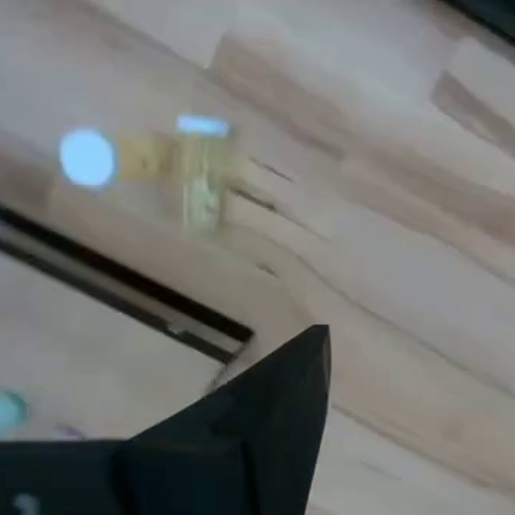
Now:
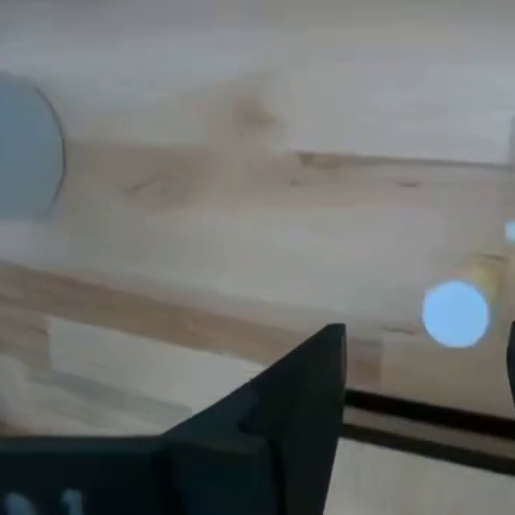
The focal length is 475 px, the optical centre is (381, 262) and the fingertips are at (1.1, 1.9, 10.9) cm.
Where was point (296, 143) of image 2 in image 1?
out of view
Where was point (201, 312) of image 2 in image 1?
out of view
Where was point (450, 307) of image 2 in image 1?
[85, 152]
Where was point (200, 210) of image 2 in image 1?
out of view
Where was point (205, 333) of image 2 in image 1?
out of view
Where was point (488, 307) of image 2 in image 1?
[114, 163]
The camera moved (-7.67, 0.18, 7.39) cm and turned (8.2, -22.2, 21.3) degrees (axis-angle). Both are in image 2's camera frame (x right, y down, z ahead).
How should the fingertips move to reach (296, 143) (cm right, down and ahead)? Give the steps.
Match in image 1: out of view, so can't triangulate
Depth: about 26.1 cm
Right of the camera = (x - centre x) * depth / focal length = (296 - 381) * 26.1 / 475 = -4.7 cm
Down from the camera = (y - centre y) * depth / focal length = (143 - 262) * 26.1 / 475 = -6.5 cm
Offset = (right, down, depth) - fingertips = (-4.7, -6.5, 26.1) - (1.1, 1.9, 10.9) = (-5.8, -8.4, 15.2) cm
Between the fingers? no
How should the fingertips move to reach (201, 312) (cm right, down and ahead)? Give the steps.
Match in image 1: out of view, so can't triangulate
Depth: about 30.3 cm
Right of the camera = (x - centre x) * depth / focal length = (201 - 381) * 30.3 / 475 = -11.5 cm
Down from the camera = (y - centre y) * depth / focal length = (312 - 262) * 30.3 / 475 = 3.2 cm
Offset = (right, down, depth) - fingertips = (-11.5, 3.2, 30.3) - (1.1, 1.9, 10.9) = (-12.6, 1.3, 19.4) cm
Between the fingers? no
